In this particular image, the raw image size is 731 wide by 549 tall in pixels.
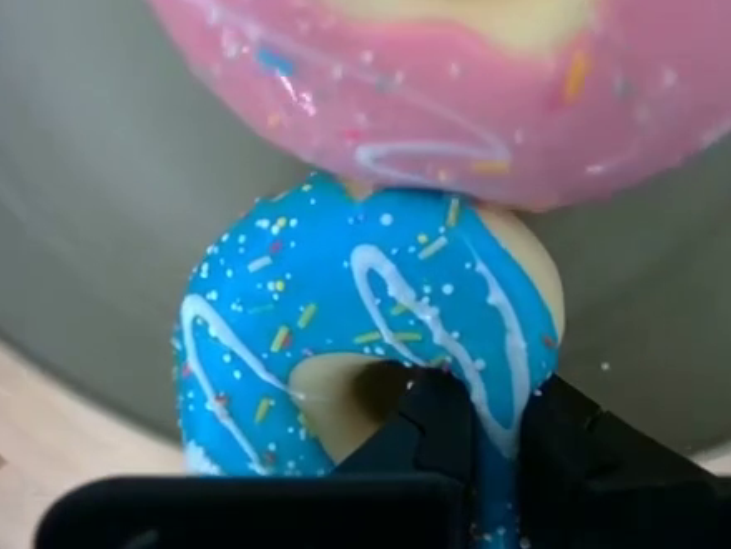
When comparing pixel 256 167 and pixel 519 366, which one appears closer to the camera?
pixel 519 366

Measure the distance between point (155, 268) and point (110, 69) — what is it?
45 millimetres

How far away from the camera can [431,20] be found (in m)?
0.062

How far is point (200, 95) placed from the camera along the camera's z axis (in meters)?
0.105

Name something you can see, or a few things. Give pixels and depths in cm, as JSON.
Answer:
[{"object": "blue sprinkled donut", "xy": [367, 330], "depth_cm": 8.4}]

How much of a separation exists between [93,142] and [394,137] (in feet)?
0.250

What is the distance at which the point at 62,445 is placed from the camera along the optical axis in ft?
0.651

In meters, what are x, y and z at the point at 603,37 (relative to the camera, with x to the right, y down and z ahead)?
(0.027, -0.027, 0.057)

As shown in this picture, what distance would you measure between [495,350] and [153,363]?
0.356ft

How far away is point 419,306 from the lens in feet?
0.261

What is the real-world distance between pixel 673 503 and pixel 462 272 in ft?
0.147

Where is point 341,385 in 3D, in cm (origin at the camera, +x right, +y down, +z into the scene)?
(-0.4, 1.9, 9.4)

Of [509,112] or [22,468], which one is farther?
[22,468]

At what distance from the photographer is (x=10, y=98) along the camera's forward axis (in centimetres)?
11.6

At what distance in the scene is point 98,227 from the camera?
13.0 centimetres

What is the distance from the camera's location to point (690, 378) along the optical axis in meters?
0.102

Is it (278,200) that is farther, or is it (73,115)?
(73,115)

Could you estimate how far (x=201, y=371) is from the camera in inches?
3.87
